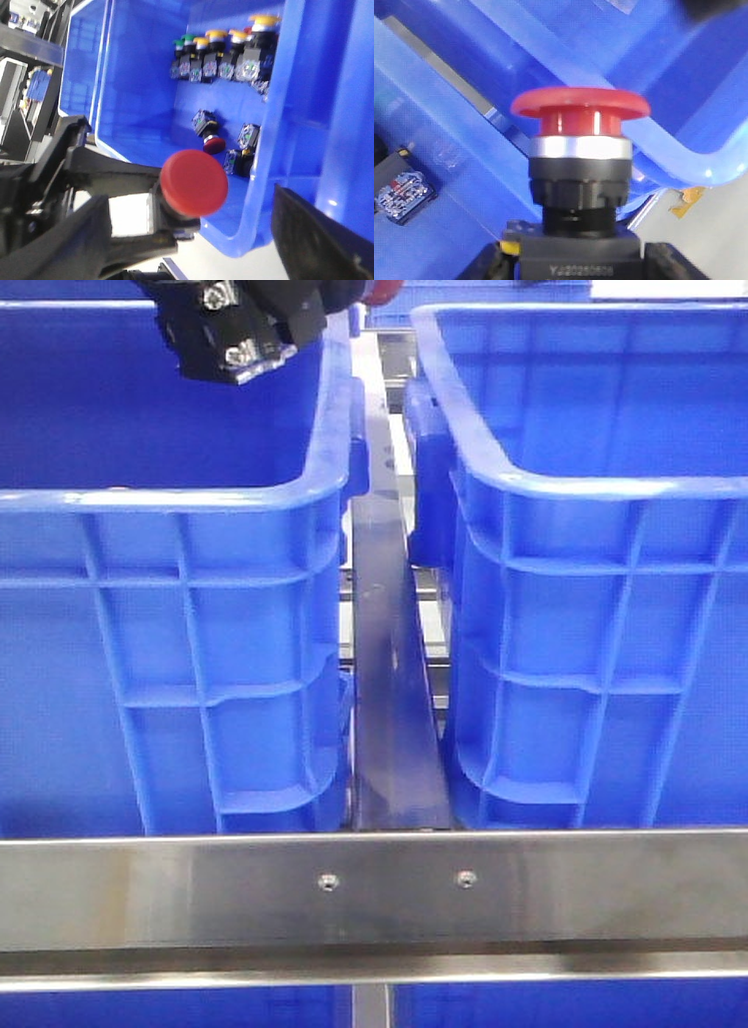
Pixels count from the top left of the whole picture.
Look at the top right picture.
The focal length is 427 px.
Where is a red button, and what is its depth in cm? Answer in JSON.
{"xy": [579, 126], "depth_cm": 10.1}
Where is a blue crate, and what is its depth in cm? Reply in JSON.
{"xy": [716, 160], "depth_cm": 19.4}
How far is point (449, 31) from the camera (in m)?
0.217
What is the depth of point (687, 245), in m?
1.152
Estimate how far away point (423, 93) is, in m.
0.177
